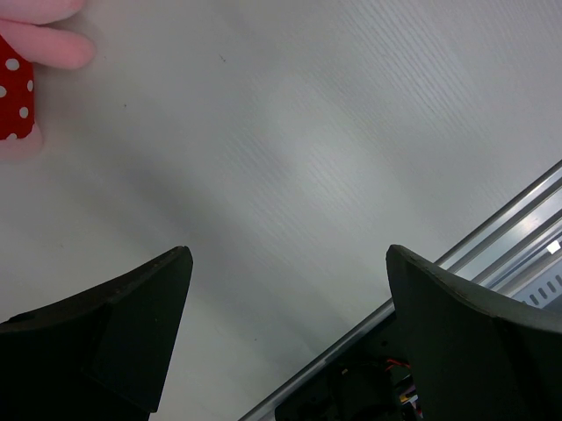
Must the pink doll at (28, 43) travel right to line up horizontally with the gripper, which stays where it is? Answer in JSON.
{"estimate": true}
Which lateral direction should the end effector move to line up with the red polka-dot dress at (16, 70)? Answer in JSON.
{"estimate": "left"}
